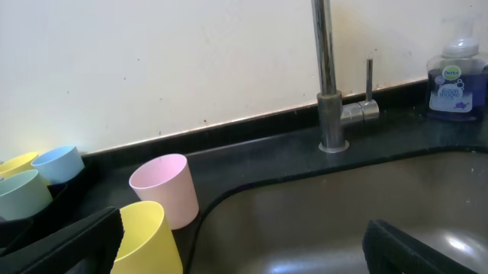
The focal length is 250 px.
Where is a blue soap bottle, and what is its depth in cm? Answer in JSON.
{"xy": [456, 80], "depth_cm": 42.2}
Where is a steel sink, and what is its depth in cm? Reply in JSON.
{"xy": [344, 221], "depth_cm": 38.4}
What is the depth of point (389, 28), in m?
0.46
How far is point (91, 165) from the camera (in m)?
0.53
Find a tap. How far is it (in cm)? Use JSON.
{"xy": [328, 76], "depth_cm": 39.0}
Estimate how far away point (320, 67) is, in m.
0.39
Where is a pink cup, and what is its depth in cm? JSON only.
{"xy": [162, 186], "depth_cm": 31.2}
